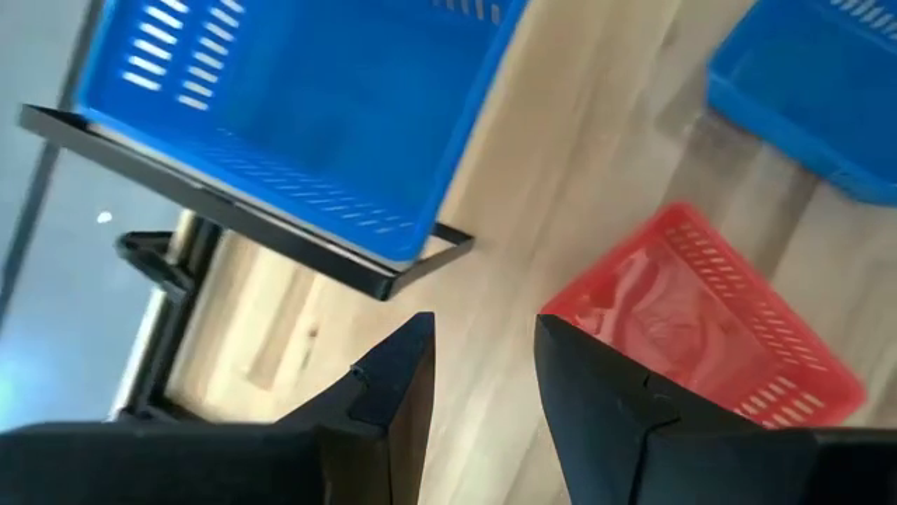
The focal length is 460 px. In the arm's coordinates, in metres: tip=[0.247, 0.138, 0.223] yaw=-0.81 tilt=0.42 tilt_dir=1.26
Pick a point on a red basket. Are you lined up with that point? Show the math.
Red basket: pixel (701, 330)
Spot straight below the gripper: (533, 287)
Gap right in the picture ≈ 0.120 m
Gap up in the picture ≈ -0.030 m
Picture right, in the arm's axes = (cos(yaw), sin(yaw)) = (cos(-0.81), sin(-0.81)) = (0.689, -0.724)
Picture up, in the arm's axes = (-sin(yaw), cos(yaw)) = (0.724, 0.689)
Move = gap right * picture right + gap up * picture up = 0.120 * (0.689, -0.724) + (-0.030) * (0.724, 0.689) = (0.061, -0.108) m
Goal = tip + move = (0.247, 0.138) + (0.061, -0.108) = (0.308, 0.030) m
Length of the move = sqrt(0.061^2 + (-0.108)^2) = 0.124 m
Lined up (within 0.02 m)? 0.124 >= 0.02, so no
